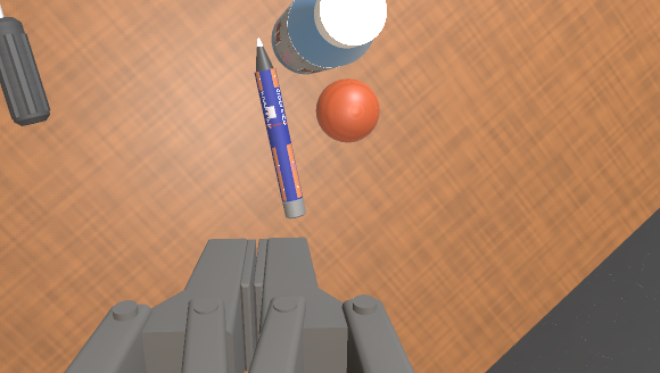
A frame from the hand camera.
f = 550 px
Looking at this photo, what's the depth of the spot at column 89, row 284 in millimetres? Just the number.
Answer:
342
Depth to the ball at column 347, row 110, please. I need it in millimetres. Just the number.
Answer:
322
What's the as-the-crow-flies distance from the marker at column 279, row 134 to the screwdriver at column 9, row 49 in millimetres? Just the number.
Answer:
157
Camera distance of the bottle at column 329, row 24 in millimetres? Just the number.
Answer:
233
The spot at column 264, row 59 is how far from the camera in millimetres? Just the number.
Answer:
334
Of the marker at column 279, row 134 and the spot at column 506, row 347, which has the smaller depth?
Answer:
marker at column 279, row 134
